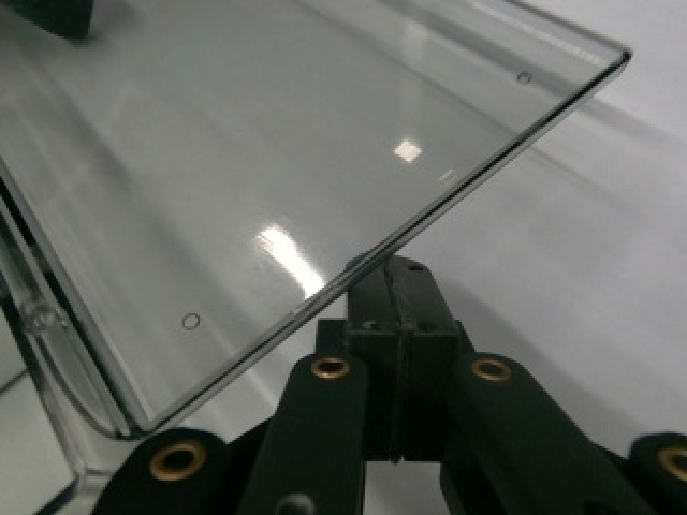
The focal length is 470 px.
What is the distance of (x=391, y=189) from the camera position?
135mm

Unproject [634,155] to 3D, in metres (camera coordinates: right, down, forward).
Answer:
(0.078, -0.027, 0.126)

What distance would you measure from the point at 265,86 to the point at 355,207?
64mm

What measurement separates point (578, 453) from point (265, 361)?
64mm

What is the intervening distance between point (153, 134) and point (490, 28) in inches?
4.82

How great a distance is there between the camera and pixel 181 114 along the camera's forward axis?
6.56 inches

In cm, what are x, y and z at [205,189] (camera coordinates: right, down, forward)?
(-4.4, -2.2, 14.8)

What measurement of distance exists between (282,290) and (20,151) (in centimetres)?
12.7

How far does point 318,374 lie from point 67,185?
0.454 ft

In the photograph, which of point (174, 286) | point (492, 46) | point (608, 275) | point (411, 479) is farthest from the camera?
point (492, 46)

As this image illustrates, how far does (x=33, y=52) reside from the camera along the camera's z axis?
0.676 feet

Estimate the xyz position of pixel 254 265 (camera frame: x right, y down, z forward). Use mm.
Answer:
(-25, 2, 132)

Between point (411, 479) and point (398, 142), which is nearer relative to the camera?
point (411, 479)

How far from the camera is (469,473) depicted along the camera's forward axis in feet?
0.215

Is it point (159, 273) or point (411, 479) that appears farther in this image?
point (159, 273)

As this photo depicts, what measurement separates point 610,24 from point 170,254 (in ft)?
0.511

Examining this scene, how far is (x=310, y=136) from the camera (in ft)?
0.494

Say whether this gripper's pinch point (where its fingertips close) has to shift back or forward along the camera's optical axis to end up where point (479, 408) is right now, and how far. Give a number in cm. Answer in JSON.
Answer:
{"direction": "back", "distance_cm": 5.3}

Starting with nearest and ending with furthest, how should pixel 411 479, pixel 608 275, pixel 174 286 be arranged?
pixel 411 479 → pixel 608 275 → pixel 174 286

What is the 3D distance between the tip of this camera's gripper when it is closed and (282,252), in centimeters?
3.2

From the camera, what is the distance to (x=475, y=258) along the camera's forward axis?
0.120 meters

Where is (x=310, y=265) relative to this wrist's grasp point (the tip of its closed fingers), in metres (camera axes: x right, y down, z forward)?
(-0.016, -0.004, 0.016)

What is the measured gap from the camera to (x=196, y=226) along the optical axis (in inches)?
5.58

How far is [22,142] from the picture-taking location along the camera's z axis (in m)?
0.177

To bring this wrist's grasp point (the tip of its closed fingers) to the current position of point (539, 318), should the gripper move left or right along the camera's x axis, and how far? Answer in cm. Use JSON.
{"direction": "right", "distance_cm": 3.9}

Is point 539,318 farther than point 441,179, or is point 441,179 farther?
point 441,179

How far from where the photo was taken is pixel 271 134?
0.154 meters
